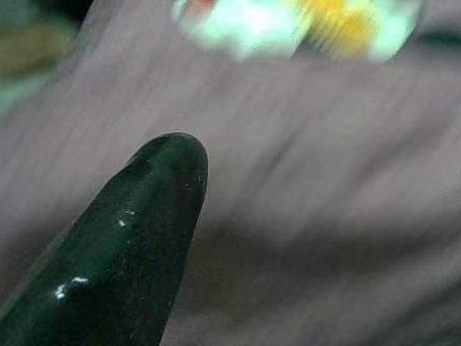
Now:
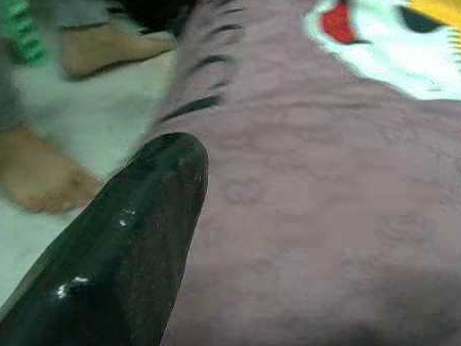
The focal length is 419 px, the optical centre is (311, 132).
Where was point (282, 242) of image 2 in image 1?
[72, 143]
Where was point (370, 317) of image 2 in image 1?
hidden
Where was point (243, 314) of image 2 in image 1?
[27, 186]
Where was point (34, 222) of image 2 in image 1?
out of view
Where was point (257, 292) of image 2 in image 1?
[41, 172]
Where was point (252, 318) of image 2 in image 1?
[34, 188]
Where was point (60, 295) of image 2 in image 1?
on the gripper
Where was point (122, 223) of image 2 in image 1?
on the gripper
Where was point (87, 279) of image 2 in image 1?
on the gripper
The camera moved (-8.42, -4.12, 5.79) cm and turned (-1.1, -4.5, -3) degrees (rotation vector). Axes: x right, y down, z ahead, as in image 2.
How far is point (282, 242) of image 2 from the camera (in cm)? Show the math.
Match in image 1: (72, 143)
Lens distortion: small
Without the rotation = (72, 143) rotated by (1.1, 4.5, 3) degrees = (114, 123)
Shift in x = 114 - 282 = -168 px
Pixels from centre = 114 - 311 = -197 px
Depth = (focal length × move right - pixels from centre × move ahead) / shift = (419 × (-8.42) - (-197) × 5.79) / (-168) = (-3527.98 - (-1140.63)) / (-168) = -2387.35 / (-168) = 14.2 cm
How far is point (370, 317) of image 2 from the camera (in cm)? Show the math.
Match in image 1: hidden, so can't triangulate
Depth ≈ 12.9 cm
